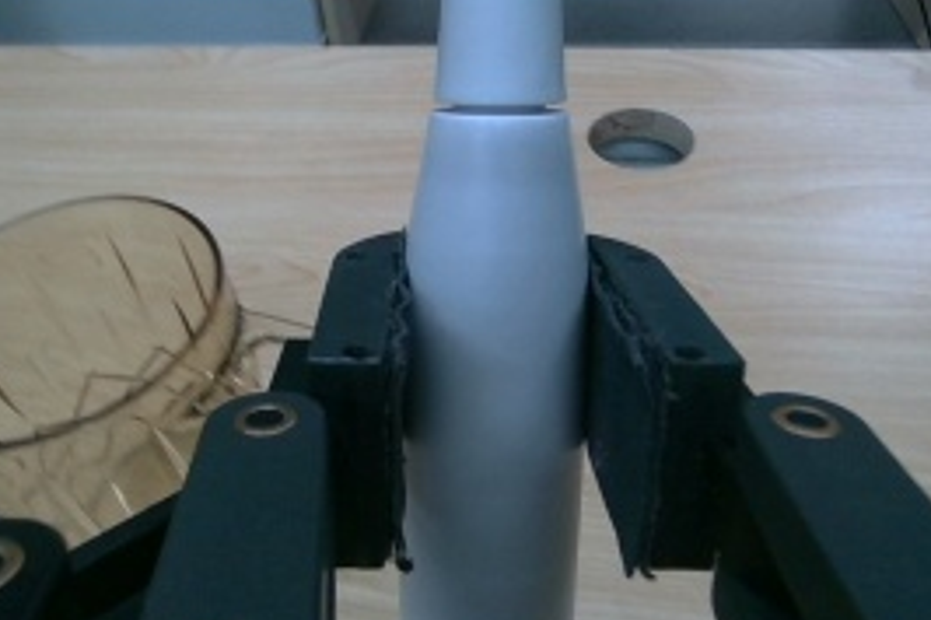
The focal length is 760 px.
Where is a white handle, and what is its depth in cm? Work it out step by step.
Location: (491, 355)
Edges: (407, 247), (585, 250)
Apparent size = √((585 - 407)² + (250 - 247)²) = 178 px
True size ≈ 2.1 cm
Distance from the camera = focal length · true size / apparent size = 760 · 2.1 / 178 = 9.0 cm
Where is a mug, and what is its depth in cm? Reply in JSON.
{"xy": [61, 338], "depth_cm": 21.5}
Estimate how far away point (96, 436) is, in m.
0.155
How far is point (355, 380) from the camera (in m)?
0.074
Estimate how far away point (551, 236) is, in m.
0.087
